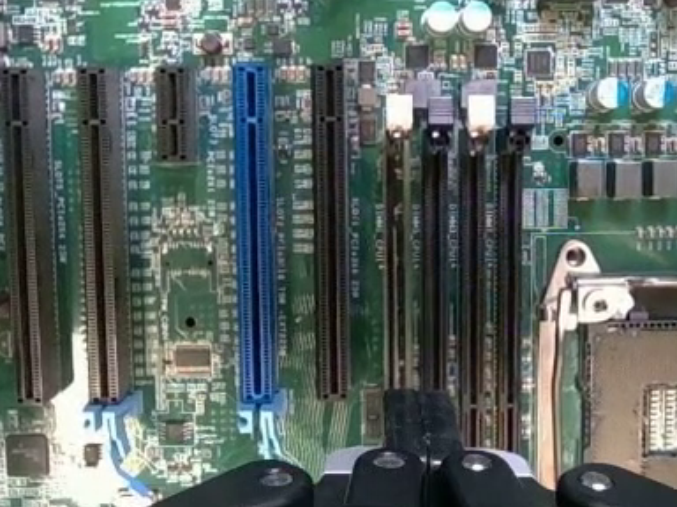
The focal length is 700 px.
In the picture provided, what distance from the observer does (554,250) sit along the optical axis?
0.194 meters

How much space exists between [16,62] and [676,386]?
207 mm

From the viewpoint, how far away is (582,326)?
0.641 feet

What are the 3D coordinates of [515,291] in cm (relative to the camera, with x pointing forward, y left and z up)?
(19.2, -4.9, -1.0)

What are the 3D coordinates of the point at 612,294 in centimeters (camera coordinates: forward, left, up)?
(19.1, -7.6, -1.1)

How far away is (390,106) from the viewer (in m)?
0.173

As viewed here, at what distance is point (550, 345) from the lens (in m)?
0.196

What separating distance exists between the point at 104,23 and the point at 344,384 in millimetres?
120

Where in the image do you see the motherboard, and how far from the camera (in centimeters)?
(207,315), 19.9 centimeters

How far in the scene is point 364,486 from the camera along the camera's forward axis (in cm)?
10.5

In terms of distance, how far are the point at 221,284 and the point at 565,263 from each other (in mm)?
97

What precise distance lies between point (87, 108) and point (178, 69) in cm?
2.6

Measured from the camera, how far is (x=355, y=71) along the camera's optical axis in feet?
0.622

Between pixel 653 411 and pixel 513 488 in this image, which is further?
pixel 653 411

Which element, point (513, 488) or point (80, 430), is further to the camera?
point (80, 430)

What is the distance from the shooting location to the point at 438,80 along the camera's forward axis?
187 mm

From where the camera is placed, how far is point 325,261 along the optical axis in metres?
0.193
